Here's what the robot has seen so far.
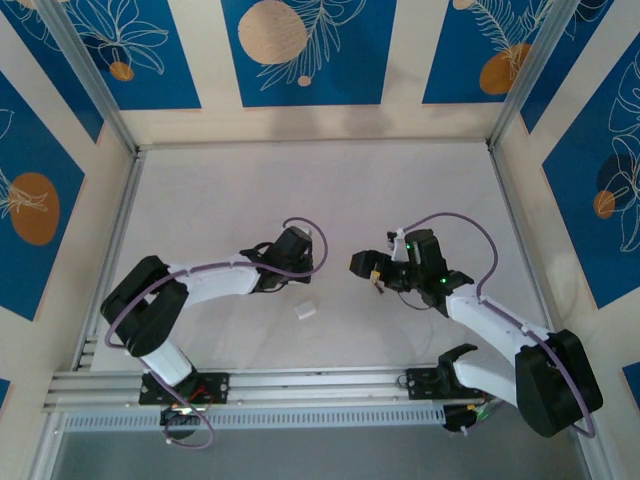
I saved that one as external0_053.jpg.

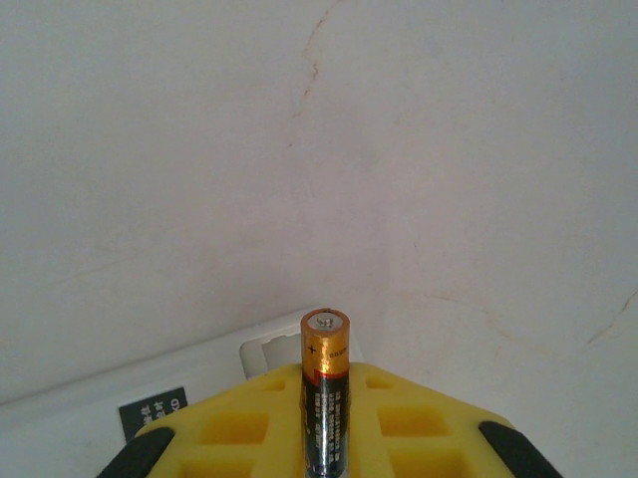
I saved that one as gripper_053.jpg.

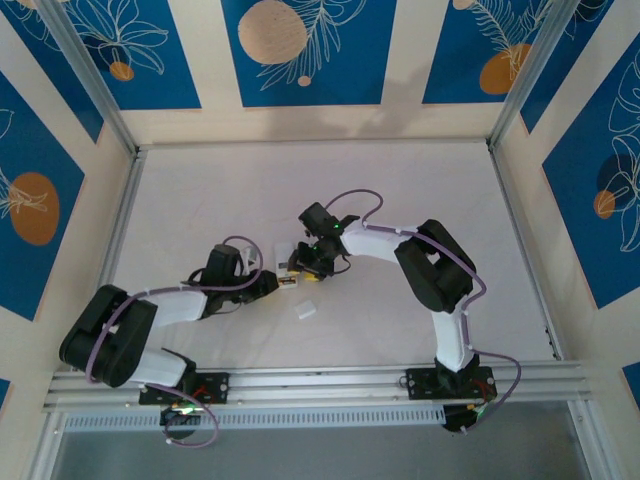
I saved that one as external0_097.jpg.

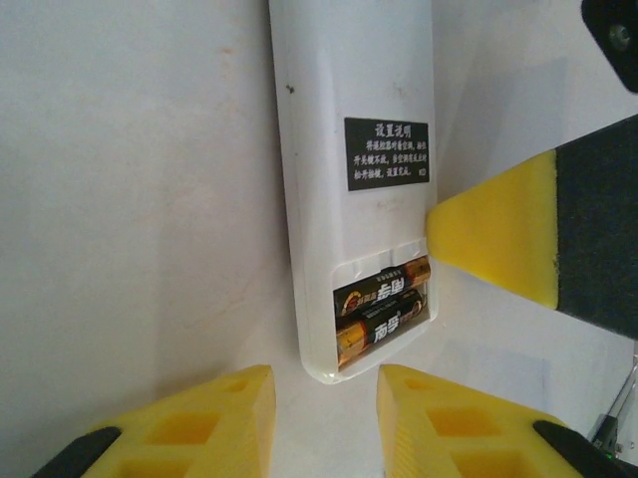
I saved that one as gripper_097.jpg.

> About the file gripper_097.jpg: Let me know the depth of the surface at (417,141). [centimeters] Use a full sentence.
The distance from the camera to the surface at (417,141) is 11.1 cm.
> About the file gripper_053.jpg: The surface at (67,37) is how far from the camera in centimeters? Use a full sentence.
The camera is separated from the surface at (67,37) by 13.4 cm.
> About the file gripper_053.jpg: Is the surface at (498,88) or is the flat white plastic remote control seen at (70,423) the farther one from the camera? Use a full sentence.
Looking at the surface at (498,88) and the flat white plastic remote control seen at (70,423), the one further back is the surface at (498,88).
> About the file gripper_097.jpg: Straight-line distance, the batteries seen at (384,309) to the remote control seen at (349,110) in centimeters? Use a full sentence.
Taking depth into account, the batteries seen at (384,309) and the remote control seen at (349,110) are 5.5 cm apart.
